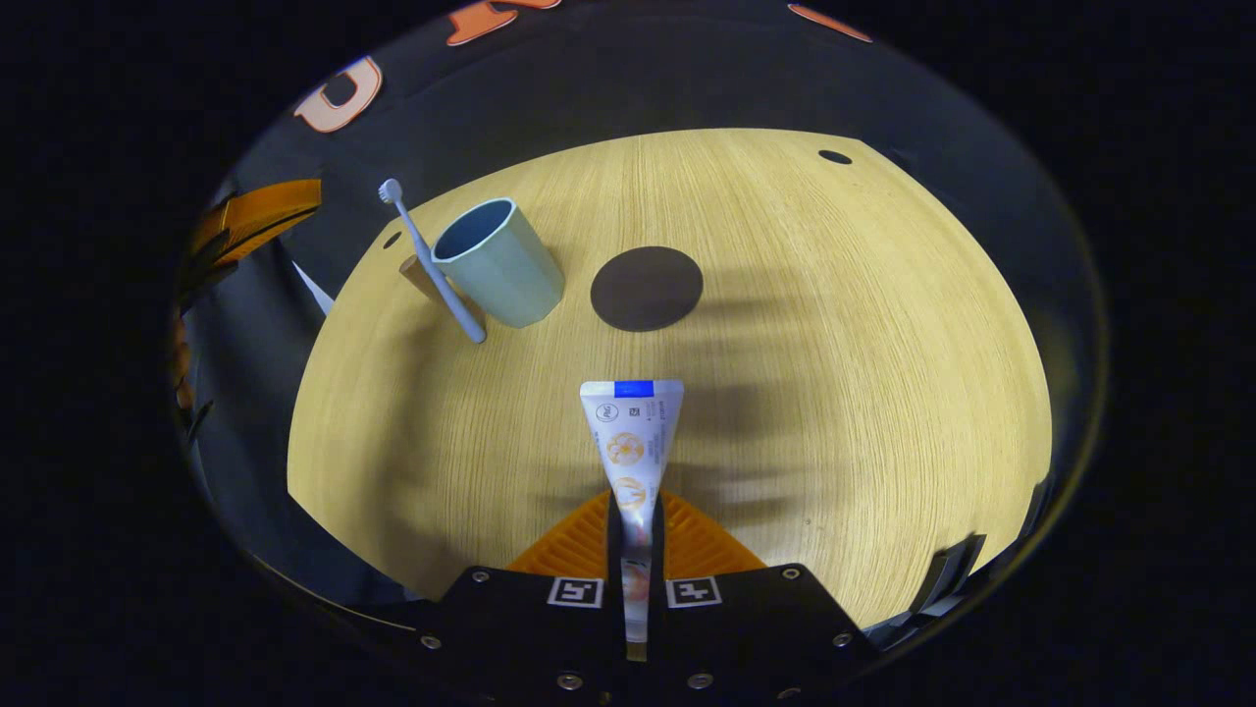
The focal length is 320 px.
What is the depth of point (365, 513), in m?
0.235
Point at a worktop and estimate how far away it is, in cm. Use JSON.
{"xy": [833, 392], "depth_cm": 17.4}
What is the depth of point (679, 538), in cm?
10.5
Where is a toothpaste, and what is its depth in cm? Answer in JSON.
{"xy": [630, 443], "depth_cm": 11.6}
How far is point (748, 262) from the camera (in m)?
0.228
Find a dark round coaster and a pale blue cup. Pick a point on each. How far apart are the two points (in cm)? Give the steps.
Dark round coaster: pixel (647, 288), depth ~ 24.1 cm
Pale blue cup: pixel (499, 261), depth ~ 19.0 cm
Offset across the image ~ 10.1 cm
Depth offset = 24.1 - 19.0 = 5.1 cm
Straight-line distance = sqrt(offset across the image**2 + depth offset**2) = sqrt(10.1**2 + 5.1**2) = 11.3 cm
